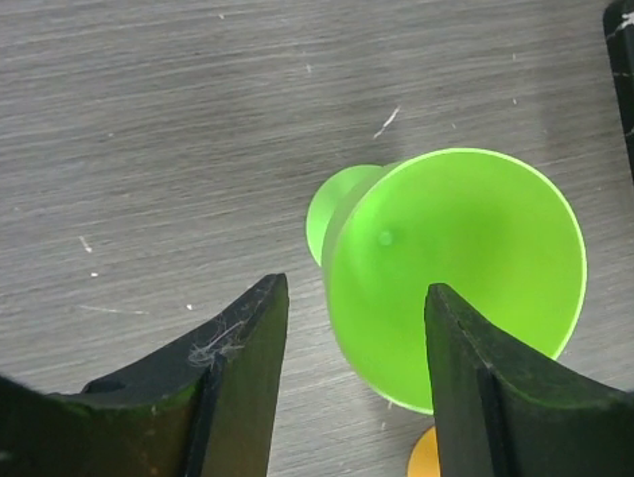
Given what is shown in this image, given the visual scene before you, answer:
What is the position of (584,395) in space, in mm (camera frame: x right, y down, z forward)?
(35, 20, 66)

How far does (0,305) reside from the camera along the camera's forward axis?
0.309 meters

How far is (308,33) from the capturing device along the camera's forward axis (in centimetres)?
30.4

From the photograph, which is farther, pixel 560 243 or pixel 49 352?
pixel 49 352

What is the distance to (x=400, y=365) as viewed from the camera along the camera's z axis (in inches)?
7.17

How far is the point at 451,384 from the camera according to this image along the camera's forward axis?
10.2 cm

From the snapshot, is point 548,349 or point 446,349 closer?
point 446,349

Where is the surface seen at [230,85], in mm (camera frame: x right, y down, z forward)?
(-49, -87, 304)

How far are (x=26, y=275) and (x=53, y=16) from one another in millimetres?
143

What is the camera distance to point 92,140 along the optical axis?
30.2 cm

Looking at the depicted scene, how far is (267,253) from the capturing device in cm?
31.9

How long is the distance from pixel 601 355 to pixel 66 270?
0.343 m

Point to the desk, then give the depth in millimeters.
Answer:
[132,76], 299 millimeters

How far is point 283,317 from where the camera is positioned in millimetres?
146

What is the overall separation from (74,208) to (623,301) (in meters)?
0.352

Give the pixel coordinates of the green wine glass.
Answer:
(456,258)

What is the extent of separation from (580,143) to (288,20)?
199 mm

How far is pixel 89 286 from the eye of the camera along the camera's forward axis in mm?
312

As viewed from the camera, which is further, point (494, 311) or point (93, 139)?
point (93, 139)
